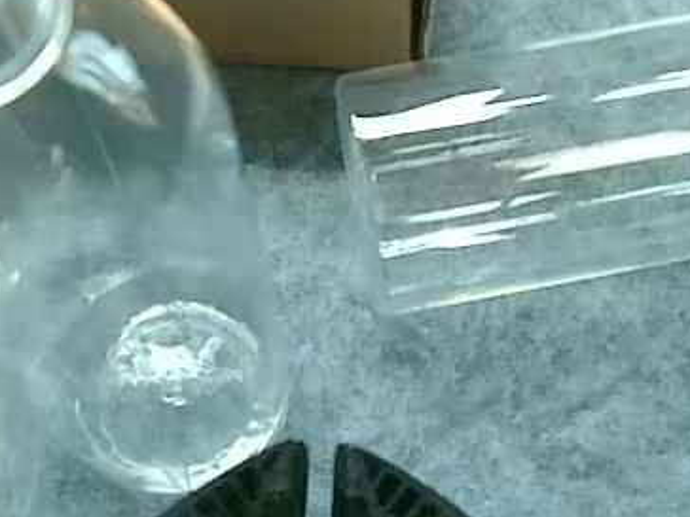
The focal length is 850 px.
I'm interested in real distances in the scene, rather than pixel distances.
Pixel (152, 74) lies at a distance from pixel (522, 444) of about 3.7 inches.
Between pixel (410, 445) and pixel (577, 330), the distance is 1.5 inches.
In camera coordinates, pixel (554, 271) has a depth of 6.4 inches.
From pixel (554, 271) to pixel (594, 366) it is 0.8 inches.
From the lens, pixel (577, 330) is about 6.2 inches away.
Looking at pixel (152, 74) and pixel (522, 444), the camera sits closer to pixel (152, 74).
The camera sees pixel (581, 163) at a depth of 6.7 inches.
